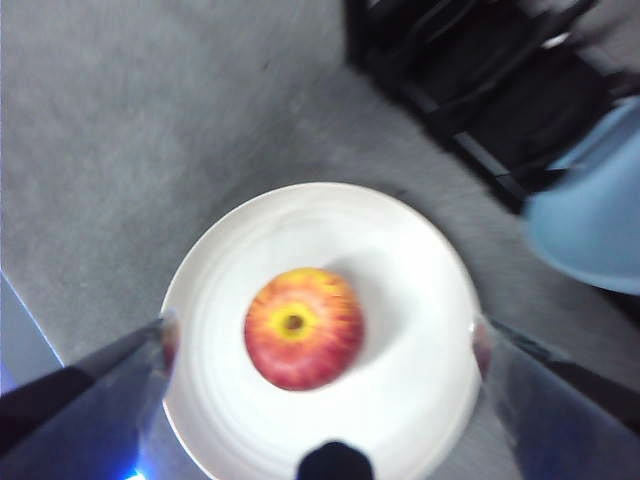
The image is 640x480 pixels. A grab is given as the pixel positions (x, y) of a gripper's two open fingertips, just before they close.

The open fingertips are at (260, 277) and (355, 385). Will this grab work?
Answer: Yes

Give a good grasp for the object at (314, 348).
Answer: [[288, 406], [325, 255]]

